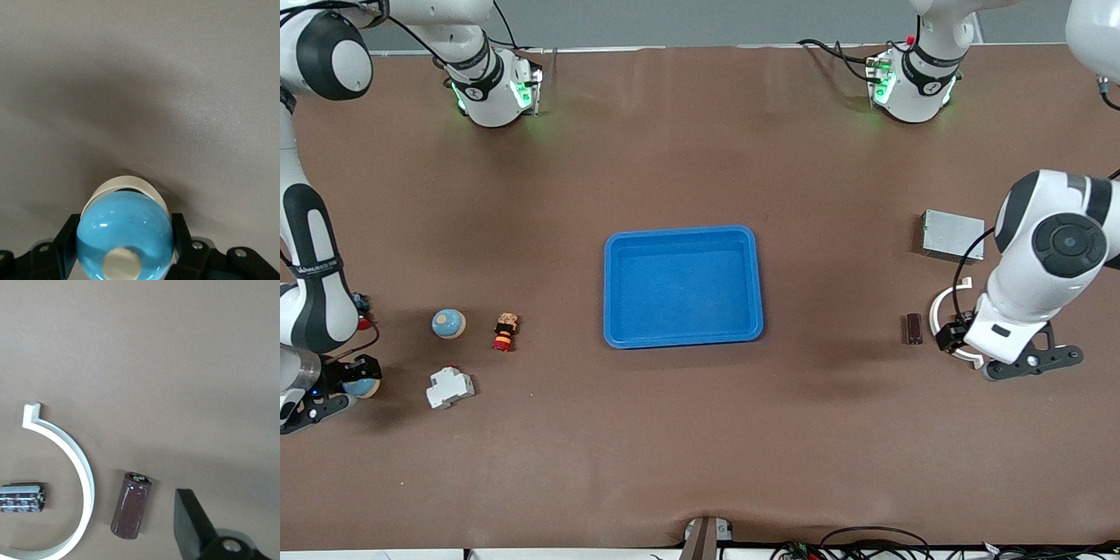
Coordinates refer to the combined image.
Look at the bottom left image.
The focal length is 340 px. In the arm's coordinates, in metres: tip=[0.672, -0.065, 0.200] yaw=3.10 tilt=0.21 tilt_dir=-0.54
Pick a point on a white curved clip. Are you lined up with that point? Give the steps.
White curved clip: pixel (76, 467)
Going straight down, the gripper lands at: (121, 438)
Offset right in the image ≈ -0.046 m
Offset up in the image ≈ -0.027 m
Image right, in the arm's axes = (cos(yaw), sin(yaw)) = (cos(3.10), sin(3.10)) = (-0.999, 0.042)
Image up, in the arm's axes = (-sin(yaw), cos(yaw)) = (-0.042, -0.999)
Move = offset right · image right + offset up · image up = -0.046 · (-0.999, 0.042) + (-0.027) · (-0.042, -0.999) = (0.047, 0.025) m
New position = tip + move = (0.672, -0.065) + (0.047, 0.025) = (0.719, -0.040) m
Length of the move = √(0.047² + 0.025²) = 0.053 m
Lined up (within 0.02 m)? 0.053 ≥ 0.02, so no
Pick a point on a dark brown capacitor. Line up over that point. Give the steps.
Dark brown capacitor: pixel (129, 505)
Going straight down, the gripper lands at: (121, 438)
Offset right in the image ≈ 0.009 m
Offset up in the image ≈ -0.065 m
Image right, in the arm's axes = (cos(yaw), sin(yaw)) = (cos(3.10), sin(3.10)) = (-0.999, 0.042)
Image up, in the arm's axes = (-sin(yaw), cos(yaw)) = (-0.042, -0.999)
Move = offset right · image right + offset up · image up = 0.009 · (-0.999, 0.042) + (-0.065) · (-0.042, -0.999) = (-0.006, 0.065) m
New position = tip + move = (0.672, -0.065) + (-0.006, 0.065) = (0.666, 0.000) m
Length of the move = √((-0.006)² + 0.065²) = 0.065 m
Lined up to begin with (within 0.02 m)? 0.065 ≥ 0.02, so no
